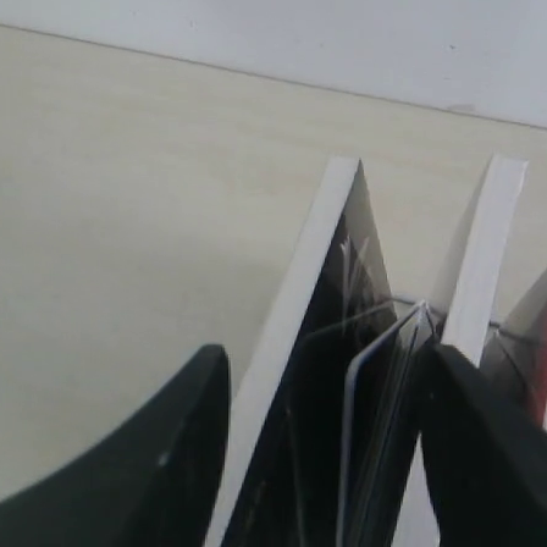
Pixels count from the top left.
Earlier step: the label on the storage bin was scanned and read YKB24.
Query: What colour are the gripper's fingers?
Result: The gripper's fingers are black.
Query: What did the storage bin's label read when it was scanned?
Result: It read YKB24.
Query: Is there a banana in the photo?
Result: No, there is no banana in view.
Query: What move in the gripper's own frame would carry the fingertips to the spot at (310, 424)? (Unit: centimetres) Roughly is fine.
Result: left: 1 cm, then down: 6 cm, then forward: 7 cm
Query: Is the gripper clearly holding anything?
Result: It isn't clearly holding anything, though a dark, glossy item with a pale edge is between its fingers.
